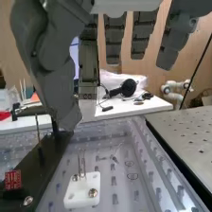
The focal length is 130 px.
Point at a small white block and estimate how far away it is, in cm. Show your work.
Position in the image: (82, 190)
Edge pixels: (66, 190), (99, 190)
Apparent span = 99 − 66 = 33 px
Real span ≈ 4.1 cm
Distance from the camera = focal length × real span ÷ apparent span = 130 × 4.1 ÷ 33 = 16.2 cm
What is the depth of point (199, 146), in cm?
21.5
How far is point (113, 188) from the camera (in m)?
0.160
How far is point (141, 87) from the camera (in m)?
1.093
